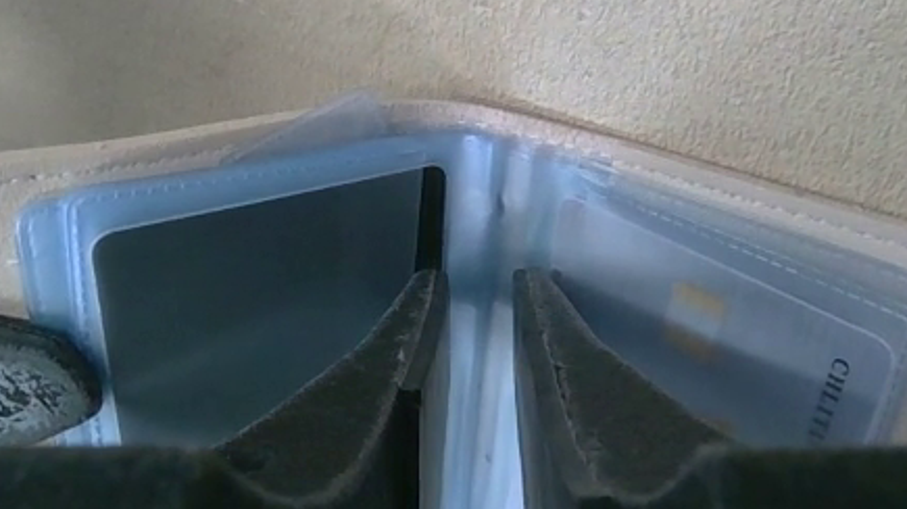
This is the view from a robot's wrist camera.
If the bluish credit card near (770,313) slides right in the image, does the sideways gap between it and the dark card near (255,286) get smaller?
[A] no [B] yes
A
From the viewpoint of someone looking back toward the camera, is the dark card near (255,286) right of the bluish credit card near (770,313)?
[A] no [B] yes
B
